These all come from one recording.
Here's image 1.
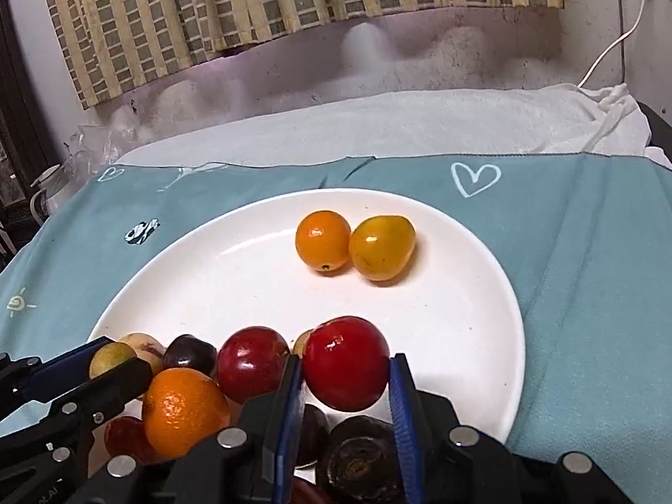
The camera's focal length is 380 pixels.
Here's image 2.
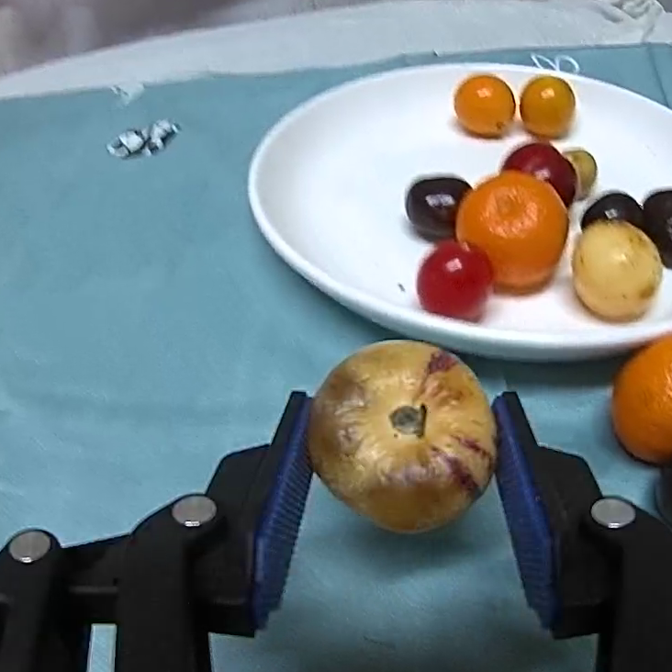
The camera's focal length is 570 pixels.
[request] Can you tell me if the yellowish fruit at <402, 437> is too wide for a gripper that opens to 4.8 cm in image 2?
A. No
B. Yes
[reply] A. No
